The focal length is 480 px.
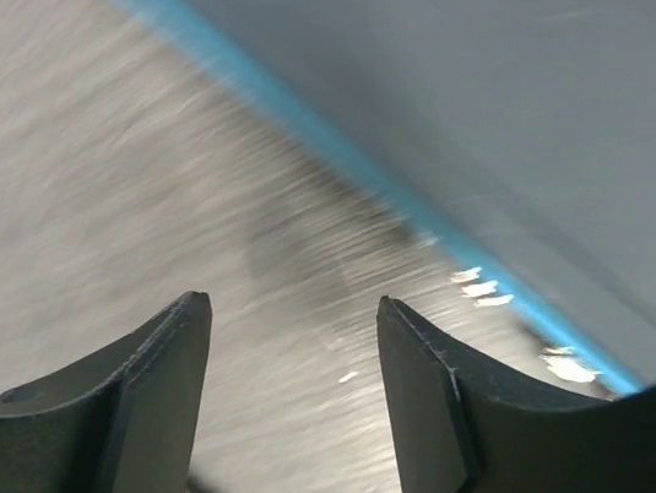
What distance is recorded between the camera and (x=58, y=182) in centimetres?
19.4

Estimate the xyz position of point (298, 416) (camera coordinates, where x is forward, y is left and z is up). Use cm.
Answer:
(19.4, 1.2, -6.9)

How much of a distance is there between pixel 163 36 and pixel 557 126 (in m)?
0.142

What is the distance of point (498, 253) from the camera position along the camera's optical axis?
0.439 feet

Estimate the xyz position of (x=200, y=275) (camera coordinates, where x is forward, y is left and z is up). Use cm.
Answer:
(19.1, 5.1, -1.2)

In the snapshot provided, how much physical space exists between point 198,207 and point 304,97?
0.074 metres

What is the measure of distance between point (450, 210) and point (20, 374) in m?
0.200

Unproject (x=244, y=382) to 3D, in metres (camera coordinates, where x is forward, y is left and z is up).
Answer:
(0.195, 0.034, -0.055)

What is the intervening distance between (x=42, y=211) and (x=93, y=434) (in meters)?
0.163

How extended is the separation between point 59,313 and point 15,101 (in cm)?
9.1

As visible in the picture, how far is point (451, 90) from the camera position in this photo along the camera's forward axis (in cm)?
13.0

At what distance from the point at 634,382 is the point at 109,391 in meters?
0.133

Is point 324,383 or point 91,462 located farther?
point 324,383

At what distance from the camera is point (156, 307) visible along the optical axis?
196mm

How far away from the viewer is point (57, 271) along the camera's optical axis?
199 mm

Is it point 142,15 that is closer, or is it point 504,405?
point 504,405

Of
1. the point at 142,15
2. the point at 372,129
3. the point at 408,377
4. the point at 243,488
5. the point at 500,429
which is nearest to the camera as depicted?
the point at 500,429

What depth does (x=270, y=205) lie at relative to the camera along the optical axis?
0.184 meters

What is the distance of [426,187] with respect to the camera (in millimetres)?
134

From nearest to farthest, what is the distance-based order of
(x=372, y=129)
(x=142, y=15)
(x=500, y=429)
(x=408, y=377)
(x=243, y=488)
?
(x=500, y=429) → (x=408, y=377) → (x=372, y=129) → (x=142, y=15) → (x=243, y=488)

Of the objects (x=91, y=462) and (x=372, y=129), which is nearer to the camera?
(x=91, y=462)

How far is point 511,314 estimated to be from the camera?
17.8 cm

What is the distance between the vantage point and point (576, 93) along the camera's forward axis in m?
0.126
